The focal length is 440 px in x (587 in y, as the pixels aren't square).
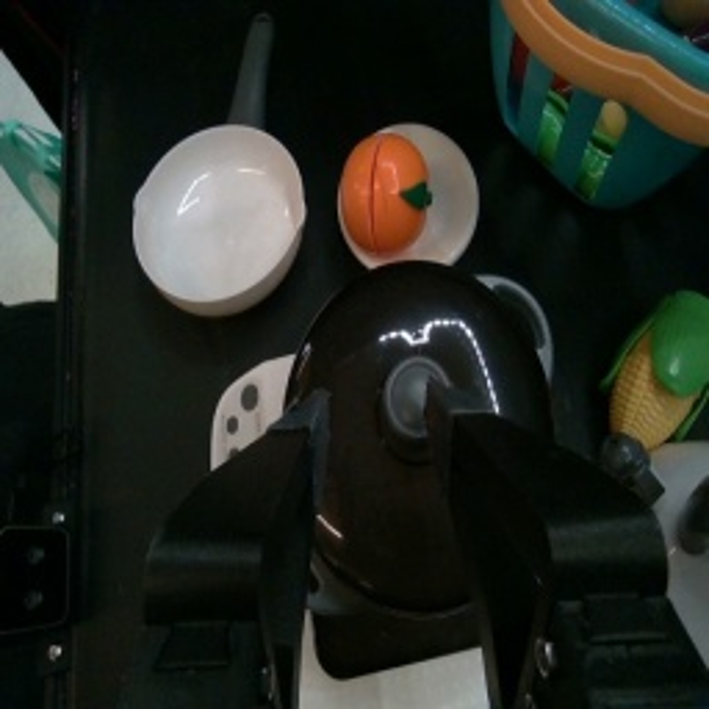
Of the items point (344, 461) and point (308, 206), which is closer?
point (344, 461)

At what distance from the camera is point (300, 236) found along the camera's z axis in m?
0.30

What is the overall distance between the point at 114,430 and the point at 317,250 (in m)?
0.17

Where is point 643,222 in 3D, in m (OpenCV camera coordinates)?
(0.205, -0.069, 0.308)

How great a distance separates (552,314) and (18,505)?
351 millimetres

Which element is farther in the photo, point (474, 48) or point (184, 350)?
point (474, 48)

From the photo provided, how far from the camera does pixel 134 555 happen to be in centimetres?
27.1

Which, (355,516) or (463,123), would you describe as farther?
(463,123)

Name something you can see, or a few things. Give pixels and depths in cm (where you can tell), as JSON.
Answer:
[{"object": "plate", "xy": [452, 211], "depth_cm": 31.5}, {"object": "dark lid", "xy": [416, 361]}, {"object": "bowl", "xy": [220, 217], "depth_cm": 33.0}]

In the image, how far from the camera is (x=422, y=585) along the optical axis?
0.549ft

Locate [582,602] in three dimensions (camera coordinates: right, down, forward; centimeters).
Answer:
(3.7, 3.1, 7.1)

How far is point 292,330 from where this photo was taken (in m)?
0.31

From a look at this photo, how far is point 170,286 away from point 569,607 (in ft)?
0.95

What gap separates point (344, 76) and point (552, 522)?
0.36 meters

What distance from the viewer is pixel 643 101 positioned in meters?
0.19

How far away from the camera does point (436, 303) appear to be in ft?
0.63

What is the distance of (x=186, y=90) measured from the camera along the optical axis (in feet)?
1.27

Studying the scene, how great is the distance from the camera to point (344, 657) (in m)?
0.23
